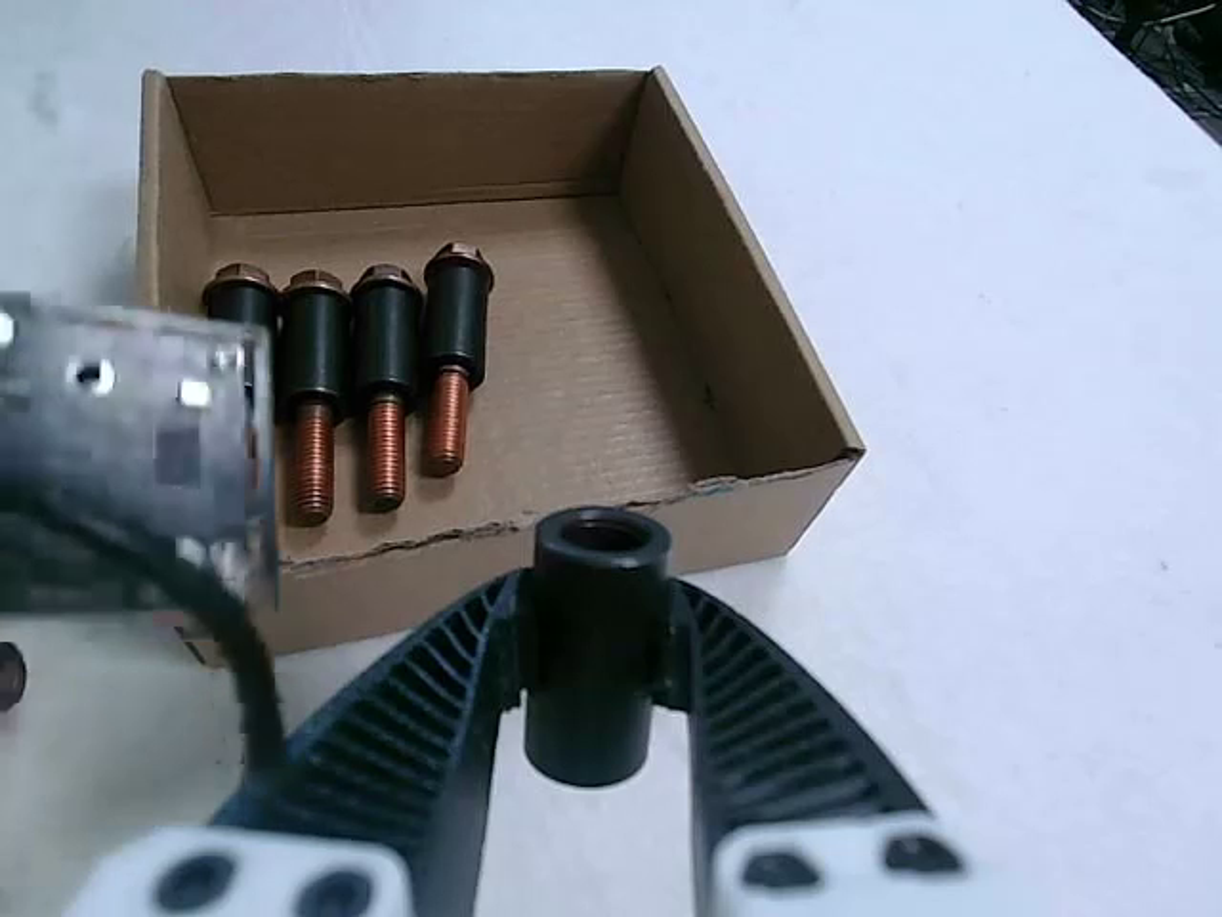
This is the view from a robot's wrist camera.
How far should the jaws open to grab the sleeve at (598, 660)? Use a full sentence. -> The width of the sleeve at (598, 660) is 25 mm.
